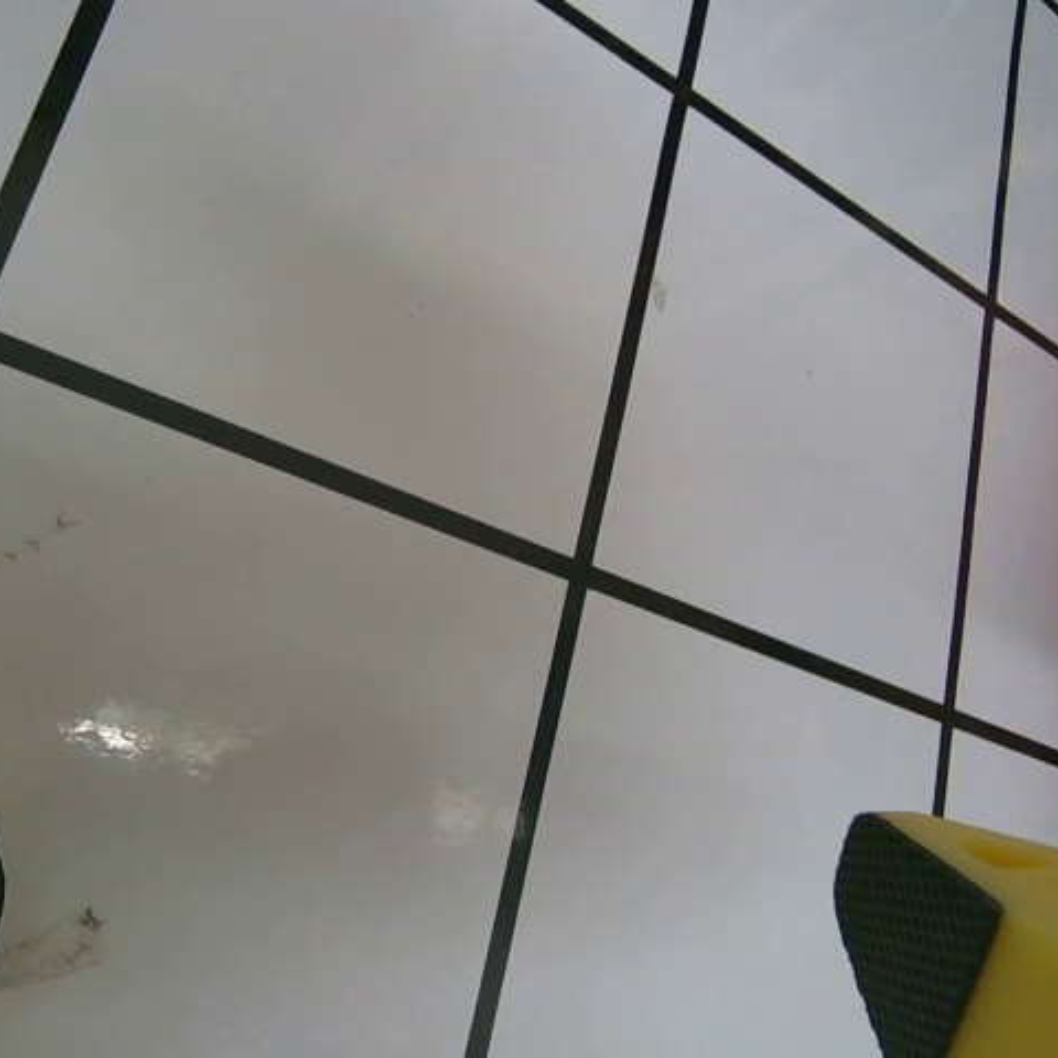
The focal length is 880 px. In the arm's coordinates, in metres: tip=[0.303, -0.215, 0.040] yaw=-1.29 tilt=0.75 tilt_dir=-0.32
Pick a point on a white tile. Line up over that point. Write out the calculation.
White tile: pixel (344, 225)
Spot straight below the gripper: (309, 805)
Offset right in the picture ≈ 0.004 m
Offset up in the picture ≈ 0.086 m
Picture right, in the arm's axes = (cos(yaw), sin(yaw)) = (cos(-1.29), sin(-1.29)) = (0.277, -0.961)
Picture up, in the arm's axes = (-sin(yaw), cos(yaw)) = (0.961, 0.277)
Move = offset right × picture right + offset up × picture up = 0.004 × (0.277, -0.961) + 0.086 × (0.961, 0.277) = (0.084, 0.020) m
Target = tip + move = (0.303, -0.215) + (0.084, 0.020) = (0.387, -0.195) m
Length of the move = √(0.084² + 0.020²) = 0.086 m
Lined up before the move (within 0.02 m)? 0.086 ≥ 0.02, so no
